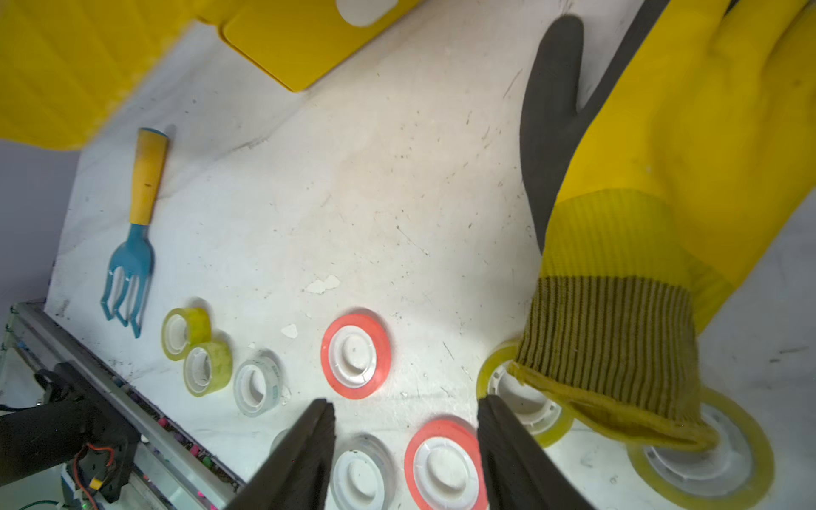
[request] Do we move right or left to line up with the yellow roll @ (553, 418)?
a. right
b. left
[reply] a.
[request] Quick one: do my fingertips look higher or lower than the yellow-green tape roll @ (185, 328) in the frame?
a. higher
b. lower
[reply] b.
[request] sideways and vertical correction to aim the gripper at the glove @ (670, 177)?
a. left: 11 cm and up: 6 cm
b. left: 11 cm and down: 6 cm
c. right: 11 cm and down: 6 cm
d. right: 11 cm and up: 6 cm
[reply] d.
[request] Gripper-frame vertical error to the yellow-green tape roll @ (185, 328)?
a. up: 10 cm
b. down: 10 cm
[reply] b.
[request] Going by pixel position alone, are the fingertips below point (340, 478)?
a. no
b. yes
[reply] a.
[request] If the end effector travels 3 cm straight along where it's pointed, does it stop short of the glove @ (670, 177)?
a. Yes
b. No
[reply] a.
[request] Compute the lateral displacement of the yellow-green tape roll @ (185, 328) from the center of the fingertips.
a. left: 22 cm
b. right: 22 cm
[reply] a.
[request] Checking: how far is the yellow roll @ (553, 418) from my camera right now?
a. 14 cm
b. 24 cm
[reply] a.
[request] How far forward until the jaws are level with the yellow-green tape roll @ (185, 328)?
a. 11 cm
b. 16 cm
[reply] b.
